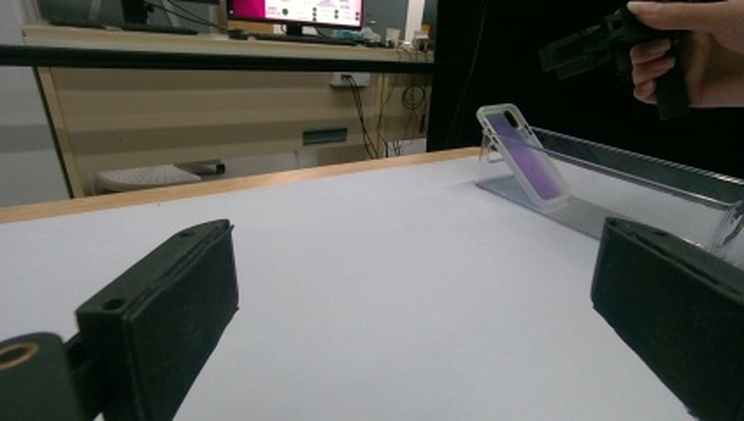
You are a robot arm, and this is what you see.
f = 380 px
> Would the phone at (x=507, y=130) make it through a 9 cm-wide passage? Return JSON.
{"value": true}
